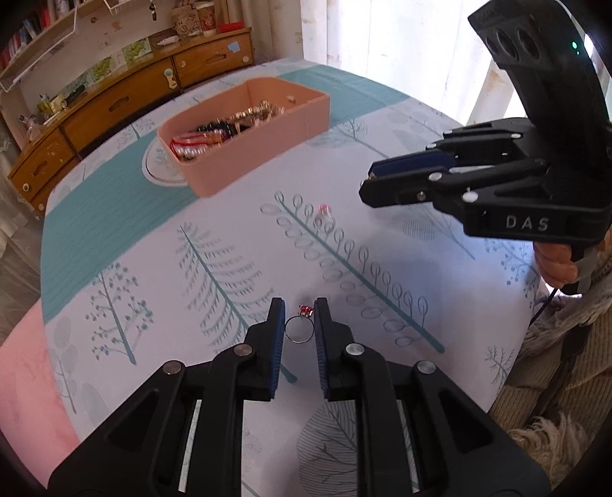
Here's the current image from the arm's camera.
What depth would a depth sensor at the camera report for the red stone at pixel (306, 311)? 157 millimeters.
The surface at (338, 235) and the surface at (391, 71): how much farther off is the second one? Approximately 255 millimeters.
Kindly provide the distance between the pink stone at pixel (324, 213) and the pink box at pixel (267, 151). They're about 93 millimeters apart.
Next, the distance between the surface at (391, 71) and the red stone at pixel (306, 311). It's about 594 millimeters.
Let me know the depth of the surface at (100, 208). That's 222 millimeters.
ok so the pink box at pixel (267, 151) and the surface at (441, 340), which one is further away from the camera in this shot Farther: the pink box at pixel (267, 151)
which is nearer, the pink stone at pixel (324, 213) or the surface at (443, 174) The surface at (443, 174) is the nearer one.
